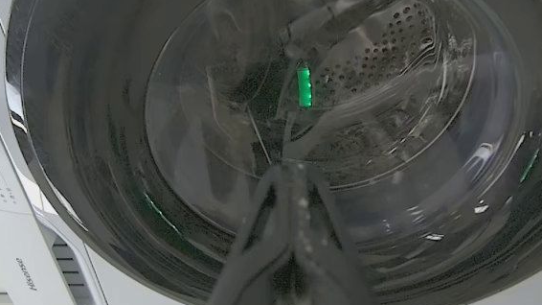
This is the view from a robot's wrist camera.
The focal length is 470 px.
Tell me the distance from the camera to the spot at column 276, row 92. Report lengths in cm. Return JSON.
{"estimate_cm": 41.1}
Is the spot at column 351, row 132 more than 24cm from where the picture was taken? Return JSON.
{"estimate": true}
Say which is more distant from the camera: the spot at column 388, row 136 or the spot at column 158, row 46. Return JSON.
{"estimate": "spot at column 388, row 136"}
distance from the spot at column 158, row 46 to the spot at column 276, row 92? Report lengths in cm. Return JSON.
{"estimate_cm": 11.7}
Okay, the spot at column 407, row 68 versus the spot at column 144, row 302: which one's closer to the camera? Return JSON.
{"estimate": "spot at column 407, row 68"}
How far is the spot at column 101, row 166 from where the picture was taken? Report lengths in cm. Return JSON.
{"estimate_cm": 38.6}
